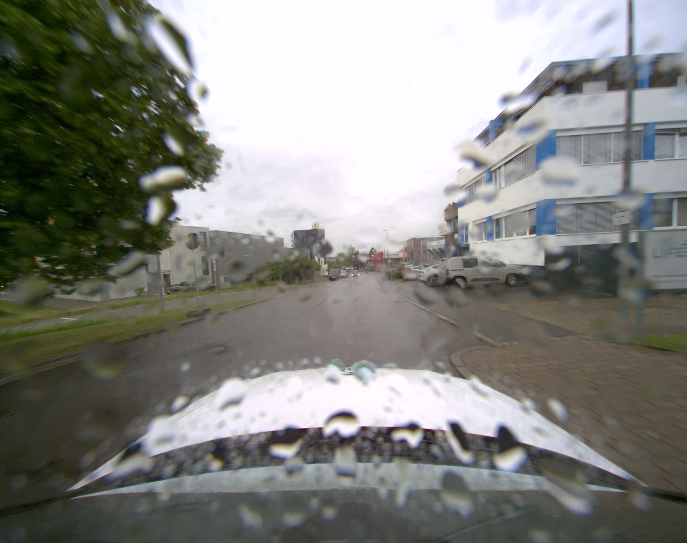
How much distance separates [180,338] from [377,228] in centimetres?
3728

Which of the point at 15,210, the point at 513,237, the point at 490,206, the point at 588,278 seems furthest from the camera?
the point at 490,206

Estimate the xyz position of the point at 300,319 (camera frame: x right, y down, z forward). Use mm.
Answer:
(-1525, 1563, 8214)

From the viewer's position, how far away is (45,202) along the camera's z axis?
4038 millimetres

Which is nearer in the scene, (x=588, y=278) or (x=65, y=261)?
(x=65, y=261)

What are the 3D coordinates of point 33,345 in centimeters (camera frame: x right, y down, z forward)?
(-712, 168, 581)

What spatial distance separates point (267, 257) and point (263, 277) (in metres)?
24.0

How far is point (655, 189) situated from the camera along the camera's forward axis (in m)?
12.1

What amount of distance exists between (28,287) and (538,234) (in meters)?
17.9

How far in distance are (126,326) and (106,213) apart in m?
3.64

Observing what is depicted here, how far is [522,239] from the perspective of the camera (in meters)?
14.2

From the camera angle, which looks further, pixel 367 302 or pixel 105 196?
pixel 367 302

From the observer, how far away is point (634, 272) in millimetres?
4642

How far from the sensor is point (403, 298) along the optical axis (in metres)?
12.6

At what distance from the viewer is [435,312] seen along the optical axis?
8431mm

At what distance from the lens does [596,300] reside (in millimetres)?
8549

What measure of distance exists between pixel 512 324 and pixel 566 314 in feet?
6.89

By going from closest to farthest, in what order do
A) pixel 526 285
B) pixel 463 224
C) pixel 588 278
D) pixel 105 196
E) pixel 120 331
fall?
pixel 105 196
pixel 120 331
pixel 588 278
pixel 526 285
pixel 463 224

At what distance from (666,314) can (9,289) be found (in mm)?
15722

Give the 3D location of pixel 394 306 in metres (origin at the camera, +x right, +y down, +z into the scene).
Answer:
(1.81, 1.43, 10.15)

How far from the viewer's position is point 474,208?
65.1ft

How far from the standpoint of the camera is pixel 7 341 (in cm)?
652

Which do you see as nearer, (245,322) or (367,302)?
(245,322)
